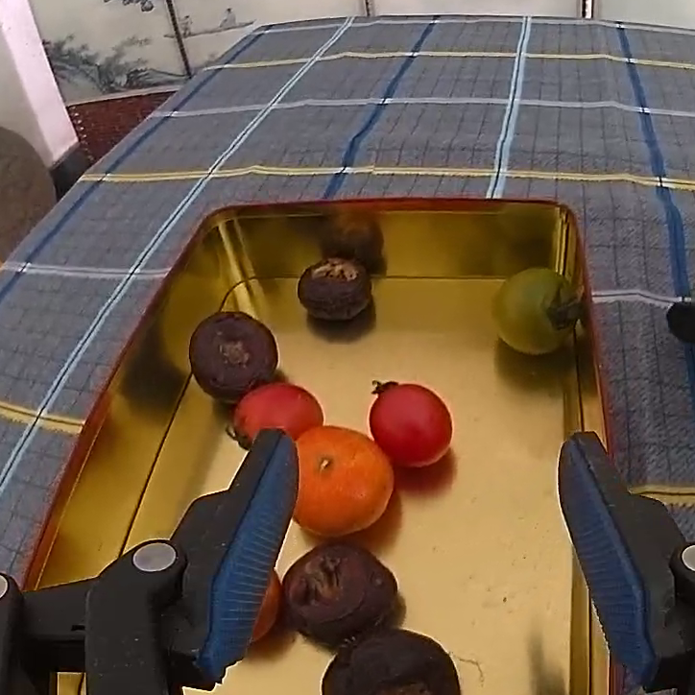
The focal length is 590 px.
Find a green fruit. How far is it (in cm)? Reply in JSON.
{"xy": [537, 311], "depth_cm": 23.6}
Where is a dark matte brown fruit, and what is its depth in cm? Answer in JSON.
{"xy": [393, 688], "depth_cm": 13.4}
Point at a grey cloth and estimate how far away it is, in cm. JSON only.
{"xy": [681, 147], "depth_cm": 37.5}
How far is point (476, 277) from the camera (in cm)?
29.2
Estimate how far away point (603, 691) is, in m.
0.116
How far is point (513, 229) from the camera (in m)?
0.267
